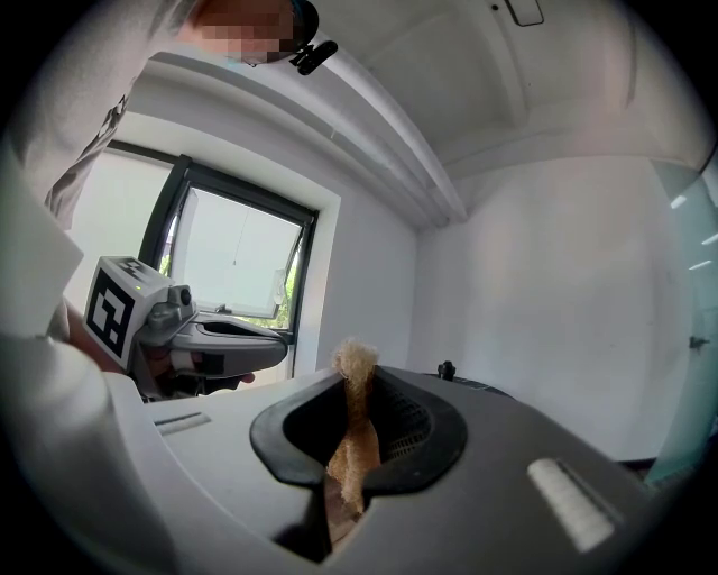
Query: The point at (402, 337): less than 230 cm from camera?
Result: Yes.
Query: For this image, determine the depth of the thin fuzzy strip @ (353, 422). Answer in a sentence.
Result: It's about 9 cm away.
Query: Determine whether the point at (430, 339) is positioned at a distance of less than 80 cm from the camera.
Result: No.
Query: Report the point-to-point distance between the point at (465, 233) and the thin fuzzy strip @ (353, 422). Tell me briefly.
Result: 171 cm or so.
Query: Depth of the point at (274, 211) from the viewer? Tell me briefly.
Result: Depth: 105 cm.
